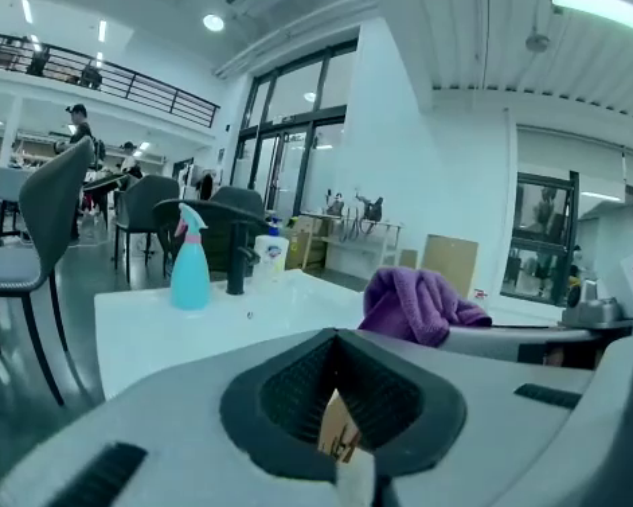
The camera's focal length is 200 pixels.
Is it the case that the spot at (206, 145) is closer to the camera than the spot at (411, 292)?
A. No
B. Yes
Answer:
A
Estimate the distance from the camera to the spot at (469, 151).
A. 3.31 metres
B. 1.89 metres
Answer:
B
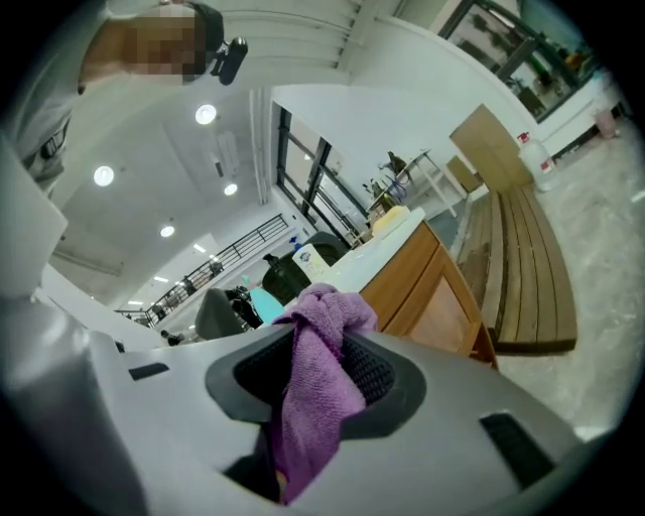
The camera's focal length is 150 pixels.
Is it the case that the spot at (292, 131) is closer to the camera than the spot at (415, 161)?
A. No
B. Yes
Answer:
A
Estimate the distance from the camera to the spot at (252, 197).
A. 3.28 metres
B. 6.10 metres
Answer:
B
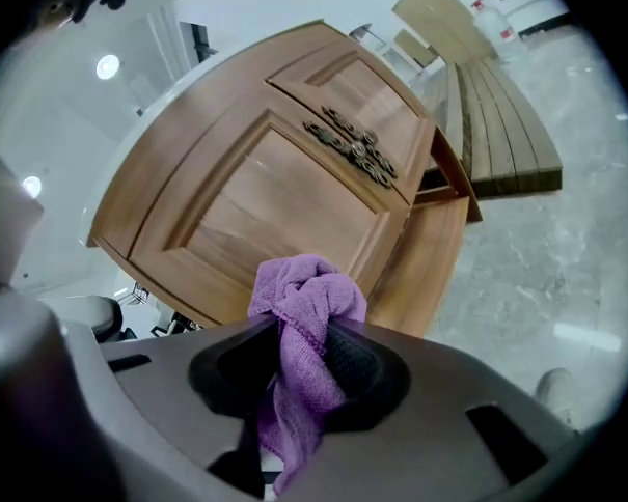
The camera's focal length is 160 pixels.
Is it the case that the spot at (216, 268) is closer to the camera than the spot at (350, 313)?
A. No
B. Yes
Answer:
A
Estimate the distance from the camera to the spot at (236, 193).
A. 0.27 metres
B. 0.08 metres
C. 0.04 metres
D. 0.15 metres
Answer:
D
